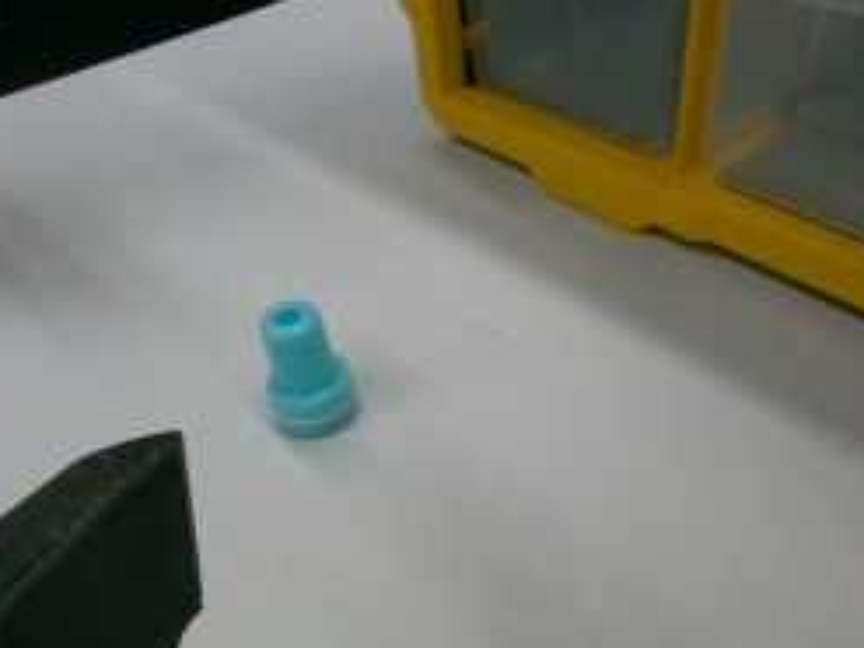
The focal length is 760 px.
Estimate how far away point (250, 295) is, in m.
0.280
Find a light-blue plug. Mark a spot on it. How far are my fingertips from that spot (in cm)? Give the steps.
Where the fingertips would meet: at (534, 471), depth ≈ 11.2 cm
Light-blue plug: at (309, 387), depth ≈ 21.8 cm
Ahead = object depth - fingertip depth = 21.8 - 11.2 = 10.6 cm
Right of the fingertips ≈ -5.6 cm
Down from the fingertips ≈ -1.6 cm
Straight-line distance = √(ahead² + right² + down²) = √(10.6² + (-5.6)² + (-1.6)²) = 12.1 cm
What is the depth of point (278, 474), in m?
0.218
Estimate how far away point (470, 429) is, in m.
0.224
